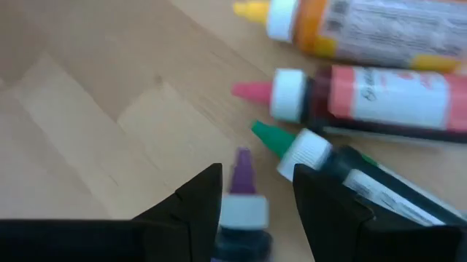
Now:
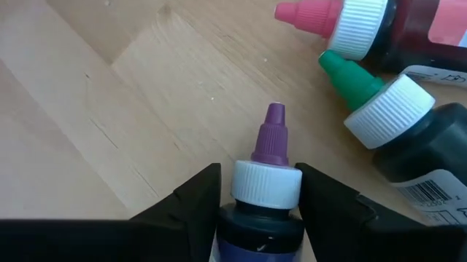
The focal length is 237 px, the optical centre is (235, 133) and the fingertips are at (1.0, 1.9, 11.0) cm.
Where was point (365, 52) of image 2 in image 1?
[295, 119]
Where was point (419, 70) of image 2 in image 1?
[329, 128]
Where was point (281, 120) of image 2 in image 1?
[248, 162]
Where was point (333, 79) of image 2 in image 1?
[264, 141]
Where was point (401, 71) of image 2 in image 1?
[320, 129]
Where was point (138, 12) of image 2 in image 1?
[138, 81]
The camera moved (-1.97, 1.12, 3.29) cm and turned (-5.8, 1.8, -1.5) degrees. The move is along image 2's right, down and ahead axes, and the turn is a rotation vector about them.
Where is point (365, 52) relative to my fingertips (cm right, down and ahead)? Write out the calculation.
Same point in image 1: (295, 119)
Lens distortion: small
Corrected for the turn = (295, 119) rotated by (5.8, -1.8, 1.5) degrees = (288, 96)
Shift in x = 288 - 365 = -77 px
Pixels from centre = 288 - 235 = 53 px
Depth = (focal length * move right - pixels from centre * move ahead) / shift = (237 * (-1.97) - 53 * 3.29) / (-77) = (-466.89 - 174.37) / (-77) = -641.26 / (-77) = 8.3 cm
Right of the camera = (x - centre x) * depth / focal length = (365 - 235) * 8.3 / 237 = 4.6 cm
Down from the camera = (y - centre y) * depth / focal length = (52 - 133) * 8.3 / 237 = -2.8 cm
Offset = (right, down, depth) - fingertips = (4.6, -2.8, 8.3) - (1.0, 1.9, 11.0) = (3.6, -4.7, -2.7) cm
Would the fingertips close on that exact spot? no
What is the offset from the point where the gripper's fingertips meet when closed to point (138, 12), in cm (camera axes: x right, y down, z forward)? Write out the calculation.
Same point in image 1: (138, 81)
Lens distortion: small
Corrected for the turn = (138, 81) rotated by (5.8, -1.8, 1.5) degrees = (128, 52)
Shift in y = 52 - 12 = 40 px
Pixels from centre = 52 - 133 = -81 px
Depth = (focal length * move down - pixels from centre * move ahead) / shift = (237 * 1.12 - (-81) * 3.29) / 40 = (265.44 - (-266.49)) / 40 = 531.93 / 40 = 13.3 cm
Right of the camera = (x - centre x) * depth / focal length = (138 - 235) * 13.3 / 237 = -5.4 cm
Down from the camera = (y - centre y) * depth / focal length = (12 - 133) * 13.3 / 237 = -6.8 cm
Offset = (right, down, depth) - fingertips = (-5.4, -6.8, 13.3) - (1.0, 1.9, 11.0) = (-6.4, -8.7, 2.3) cm
Would the fingertips close on that exact spot? no
